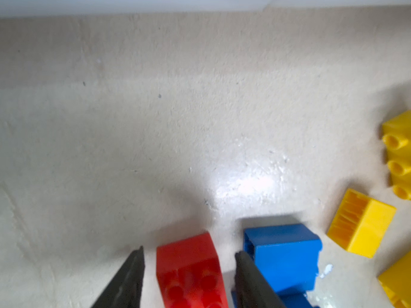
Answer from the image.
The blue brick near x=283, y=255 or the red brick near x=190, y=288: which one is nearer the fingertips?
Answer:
The red brick.
